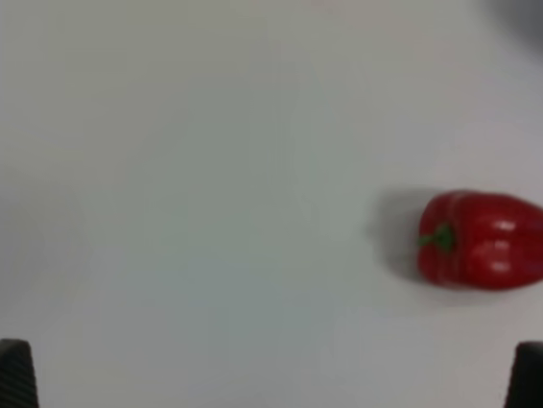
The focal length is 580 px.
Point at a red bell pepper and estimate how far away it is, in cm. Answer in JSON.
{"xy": [484, 241], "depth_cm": 38.2}
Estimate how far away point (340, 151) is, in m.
0.464
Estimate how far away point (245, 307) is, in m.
0.453
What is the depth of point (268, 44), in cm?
47.6
